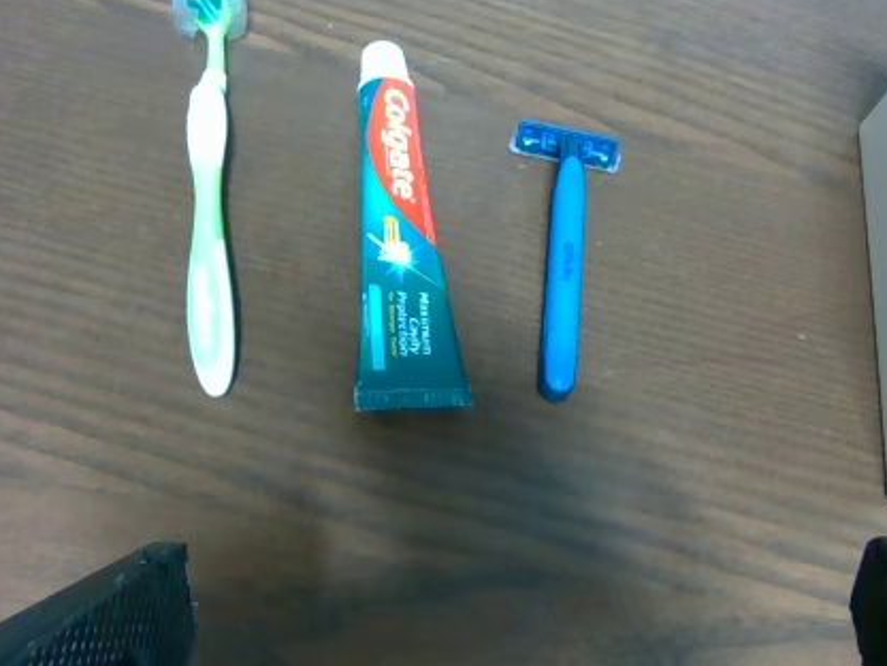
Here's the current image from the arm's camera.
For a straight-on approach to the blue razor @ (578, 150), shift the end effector 2.7 cm right and 1.9 cm up.
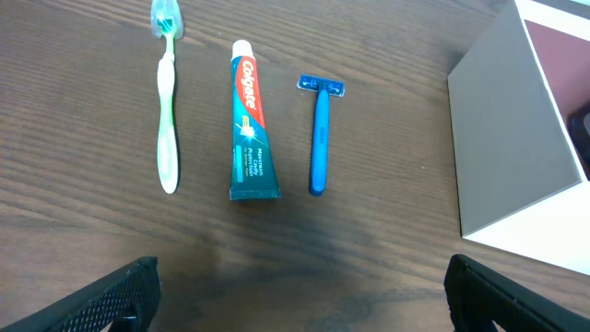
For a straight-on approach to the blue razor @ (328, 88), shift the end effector 2.9 cm right and 1.8 cm up.
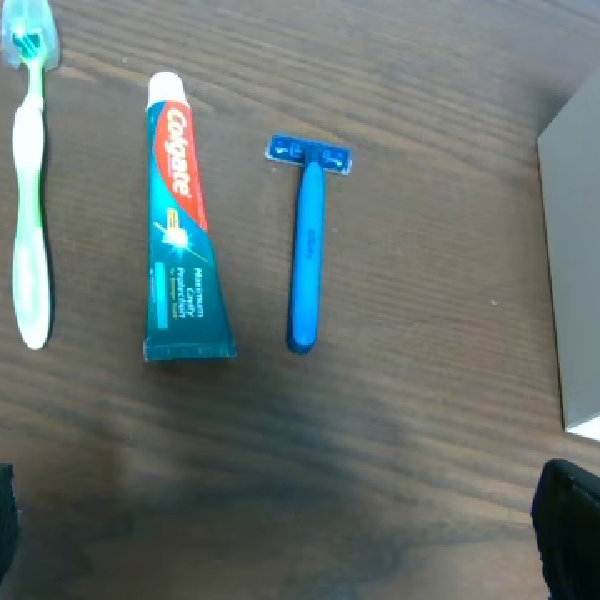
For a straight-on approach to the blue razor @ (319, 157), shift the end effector 2.7 cm right and 1.9 cm up.
